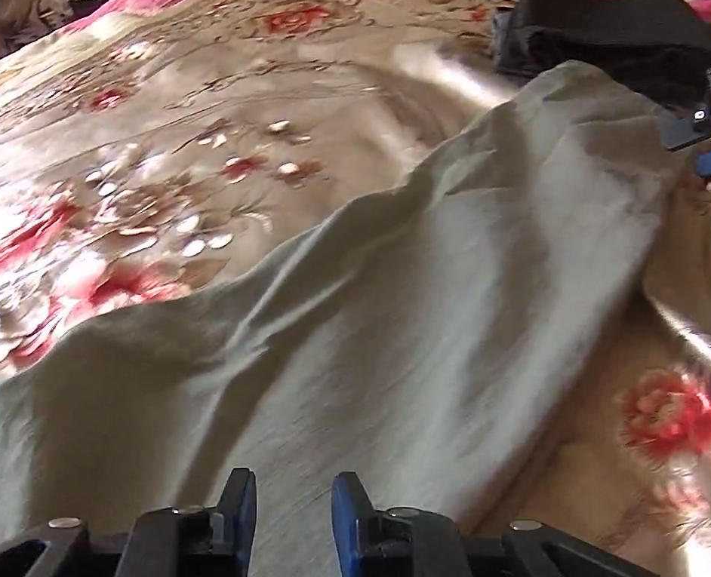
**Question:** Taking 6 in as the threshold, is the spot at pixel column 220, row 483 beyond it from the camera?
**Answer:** yep

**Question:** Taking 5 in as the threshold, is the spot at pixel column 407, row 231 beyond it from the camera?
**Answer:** yep

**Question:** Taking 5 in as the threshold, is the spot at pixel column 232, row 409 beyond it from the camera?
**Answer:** yep

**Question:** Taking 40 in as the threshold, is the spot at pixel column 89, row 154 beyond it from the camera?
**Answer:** nope

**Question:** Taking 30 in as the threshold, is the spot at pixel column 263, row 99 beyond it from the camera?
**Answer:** nope

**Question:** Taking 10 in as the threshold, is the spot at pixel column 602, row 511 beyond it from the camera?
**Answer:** nope

